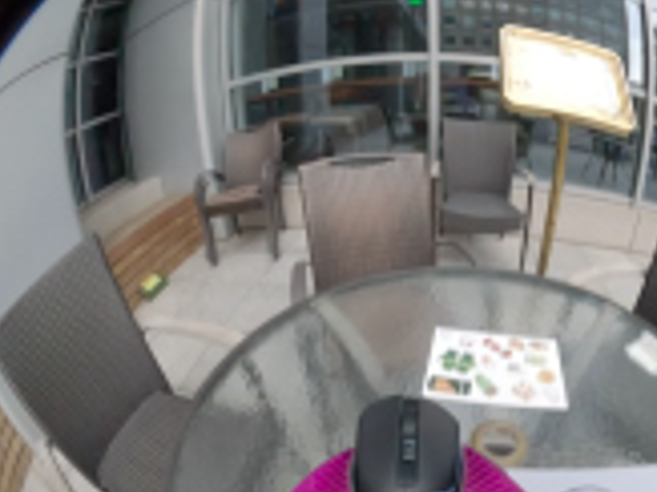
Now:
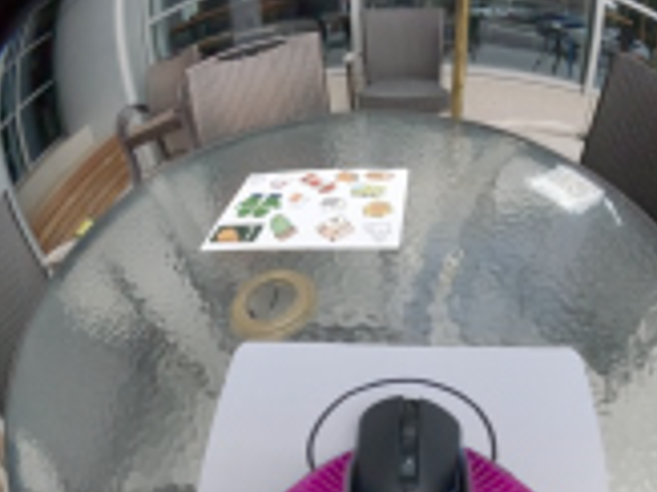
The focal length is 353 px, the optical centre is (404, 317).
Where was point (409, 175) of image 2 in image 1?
[556, 346]
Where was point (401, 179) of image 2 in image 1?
[553, 350]
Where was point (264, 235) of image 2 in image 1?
[474, 391]
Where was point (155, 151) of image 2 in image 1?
[228, 223]
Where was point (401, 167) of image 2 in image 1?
[547, 336]
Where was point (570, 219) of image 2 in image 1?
[654, 381]
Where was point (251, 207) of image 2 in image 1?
[452, 362]
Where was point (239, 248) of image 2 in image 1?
[458, 398]
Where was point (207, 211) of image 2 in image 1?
[411, 357]
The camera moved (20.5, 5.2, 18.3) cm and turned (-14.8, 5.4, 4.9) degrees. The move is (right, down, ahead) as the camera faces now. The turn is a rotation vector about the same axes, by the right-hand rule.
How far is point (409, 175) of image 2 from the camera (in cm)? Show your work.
Same point in image 1: (556, 346)
Lens distortion: too large to triangulate
Estimated depth ≈ 41.2 cm
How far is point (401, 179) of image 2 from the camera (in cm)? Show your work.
Same point in image 1: (553, 350)
Lens distortion: too large to triangulate
Estimated depth ≈ 40.4 cm
